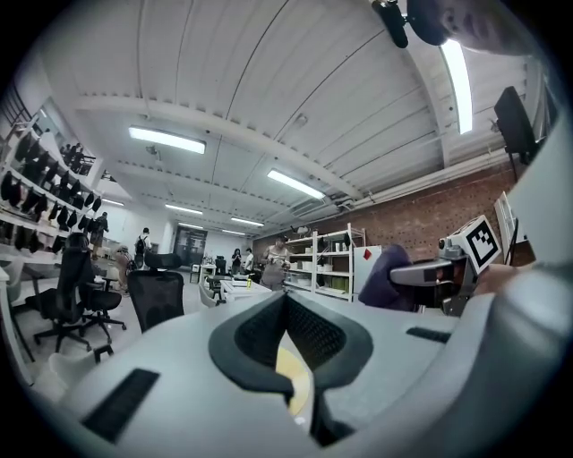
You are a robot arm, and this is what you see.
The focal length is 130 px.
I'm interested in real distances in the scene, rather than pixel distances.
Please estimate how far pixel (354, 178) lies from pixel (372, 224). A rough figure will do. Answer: 1.2 meters
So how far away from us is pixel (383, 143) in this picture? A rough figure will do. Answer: 1.7 meters
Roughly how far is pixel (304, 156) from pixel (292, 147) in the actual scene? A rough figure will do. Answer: 0.3 meters
